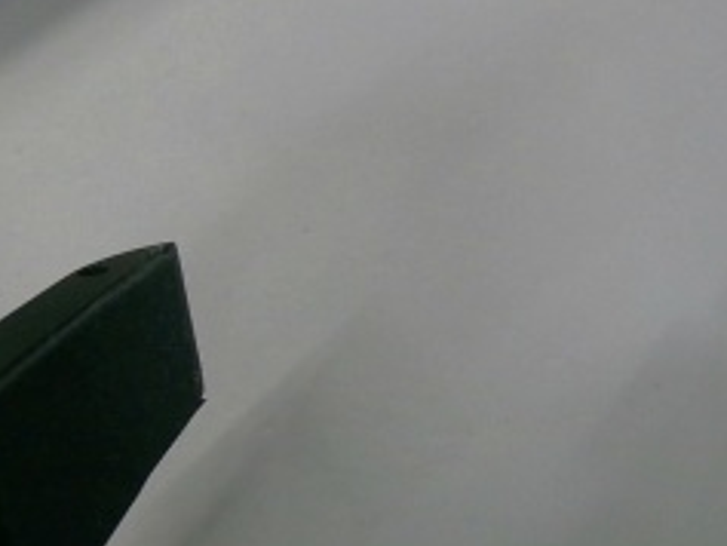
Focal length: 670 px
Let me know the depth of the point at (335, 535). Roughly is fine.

approximately 4 in

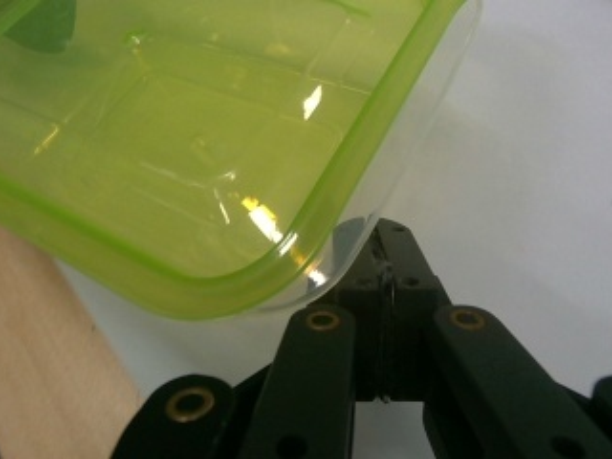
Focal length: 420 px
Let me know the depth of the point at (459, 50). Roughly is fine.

approximately 6 in

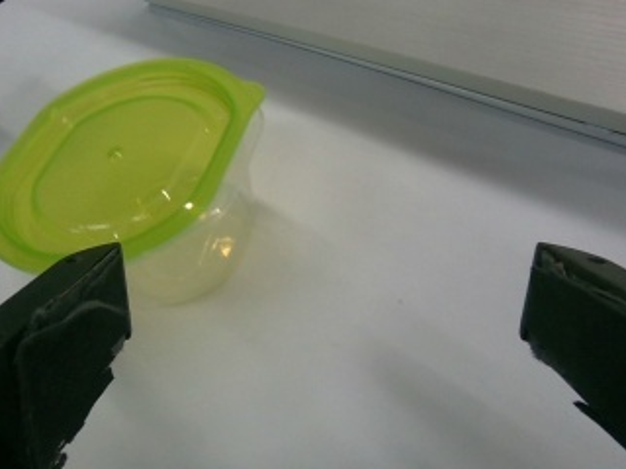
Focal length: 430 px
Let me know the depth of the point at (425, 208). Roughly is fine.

approximately 7 in

